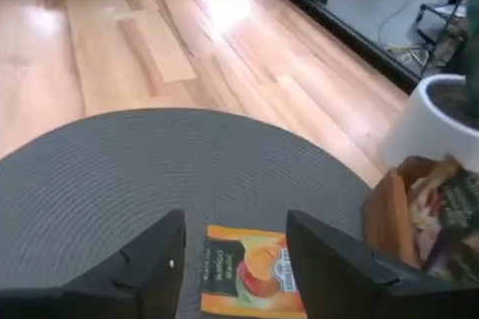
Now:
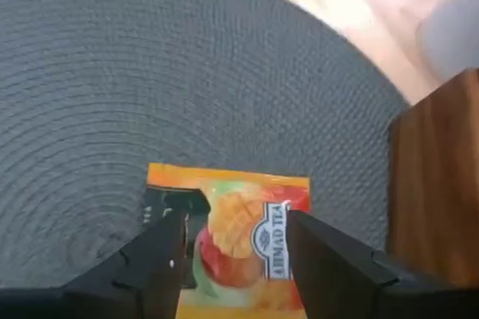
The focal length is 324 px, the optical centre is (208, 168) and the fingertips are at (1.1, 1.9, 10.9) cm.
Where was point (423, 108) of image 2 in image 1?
[375, 192]
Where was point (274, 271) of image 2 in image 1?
[286, 287]
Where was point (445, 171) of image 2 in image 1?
[387, 227]
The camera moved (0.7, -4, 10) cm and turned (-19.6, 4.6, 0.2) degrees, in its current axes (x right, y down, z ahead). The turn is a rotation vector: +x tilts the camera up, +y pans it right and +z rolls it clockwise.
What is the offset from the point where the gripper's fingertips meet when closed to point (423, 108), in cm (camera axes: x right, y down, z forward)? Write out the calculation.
Same point in image 1: (375, 192)
Lens distortion: small
Corrected for the turn = (375, 192) rotated by (19.6, -4.6, -0.2) degrees = (348, 80)
Parallax in x = 348 - 423 = -75 px
Pixels from centre = 348 - 208 = 140 px
Depth = (focal length * move right - pixels from centre * move ahead) / parallax = (324 * 0.7 - 140 * 10) / (-75) = (226.8 - 1400) / (-75) = -1173.2 / (-75) = 15.6 cm
Right of the camera: about 10.5 cm
Down from the camera: about -3.0 cm
From the fingertips = (right, down, depth) - fingertips = (10.5, -3.0, 15.6) - (1.1, 1.9, 10.9) = (9.4, -4.9, 4.7) cm
Is that point where the fingertips would close? no
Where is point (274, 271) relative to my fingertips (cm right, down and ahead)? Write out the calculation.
Same point in image 1: (286, 287)
Lens distortion: small
Corrected for the turn = (286, 287) rotated by (19.6, -4.6, -0.2) degrees = (255, 170)
Parallax in y = 170 - 271 = -101 px
Pixels from centre = 170 - 168 = 2 px
Depth = (focal length * move down - pixels from centre * move ahead) / parallax = (324 * (-4) - 2 * 10) / (-101) = (-1296 - 20) / (-101) = -1316 / (-101) = 13.0 cm
Right of the camera = (x - centre x) * depth / focal length = (274 - 208) * 13.0 / 324 = 2.6 cm
Down from the camera = (y - centre y) * depth / focal length = (271 - 168) * 13.0 / 324 = 4.1 cm
From the fingertips = (right, down, depth) - fingertips = (2.6, 4.1, 13.0) - (1.1, 1.9, 10.9) = (1.5, 2.2, 2.1) cm
Is that point where the fingertips would close? no
